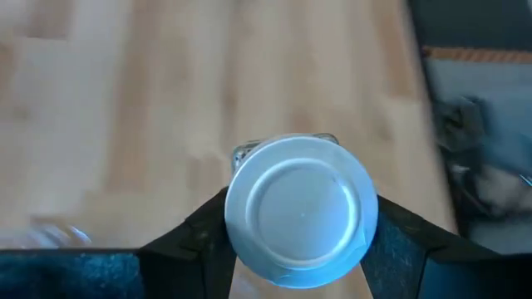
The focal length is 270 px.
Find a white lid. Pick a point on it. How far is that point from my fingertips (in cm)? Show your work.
Where the fingertips would meet: pixel (292, 199), depth ~ 11.0 cm
White lid: pixel (301, 211), depth ~ 7.5 cm
Forward = object depth - fingertip depth = 7.5 - 11.0 = -3.5 cm
Right of the fingertips ~ -0.1 cm
Down from the fingertips ~ -0.2 cm
Distance = sqrt(forward**2 + right**2 + down**2) = sqrt((-3.5)**2 + (-0.1)**2 + (-0.2)**2) = 3.5 cm
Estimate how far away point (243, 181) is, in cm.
7.6
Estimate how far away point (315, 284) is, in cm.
7.7
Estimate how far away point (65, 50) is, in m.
0.273
